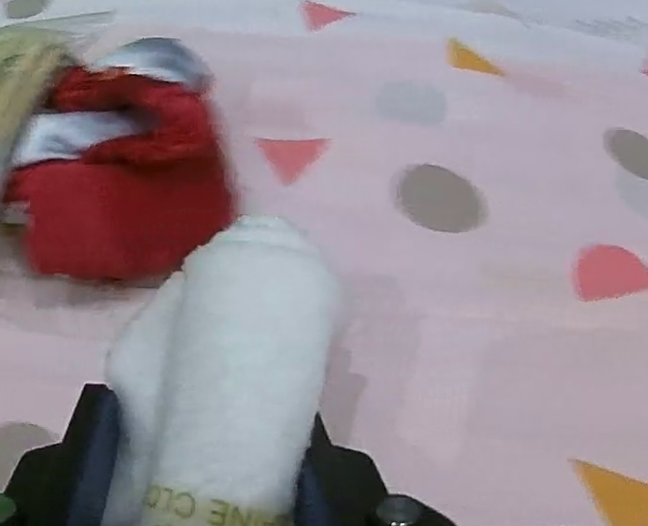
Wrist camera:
1. Determine whether the point at x=355, y=178 is located at a distance greater than 100 mm from the camera. Reply YES or NO.
YES.
2. Now find how far the point at x=210, y=7 is from the point at x=104, y=29. [mm] Just the number.
55
3. depth of the point at x=210, y=7
[mm] Just the number.
266
4. What depth would a depth sensor at the camera report for the point at x=104, y=29 (mm)? Just the number.
252
